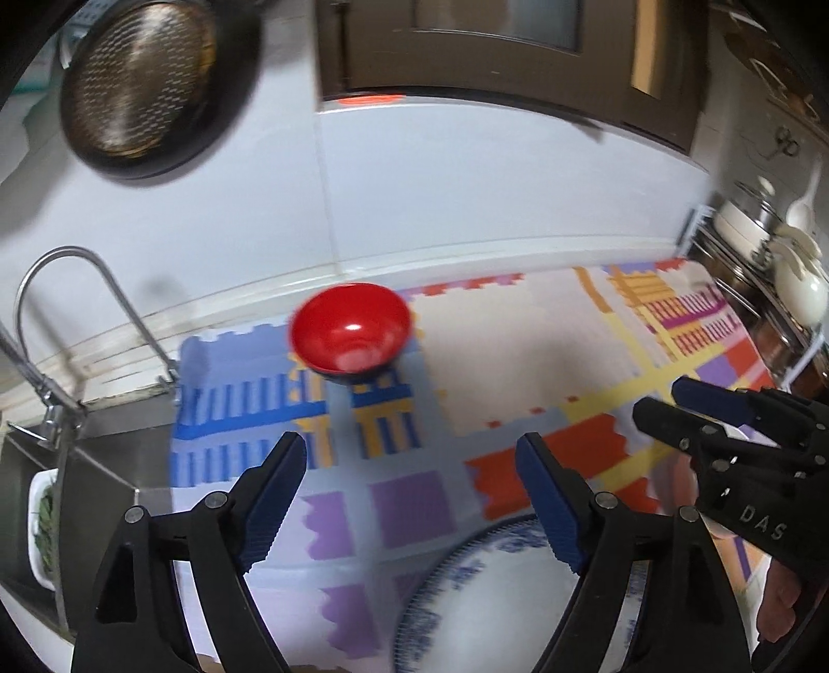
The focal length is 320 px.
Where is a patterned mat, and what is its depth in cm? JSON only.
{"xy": [518, 337], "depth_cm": 35.5}
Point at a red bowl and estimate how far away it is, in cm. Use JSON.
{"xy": [351, 331], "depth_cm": 33.0}
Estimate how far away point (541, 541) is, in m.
0.195
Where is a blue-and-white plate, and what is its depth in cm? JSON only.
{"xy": [492, 596], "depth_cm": 17.9}
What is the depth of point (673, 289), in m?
0.438
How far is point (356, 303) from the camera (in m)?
0.325
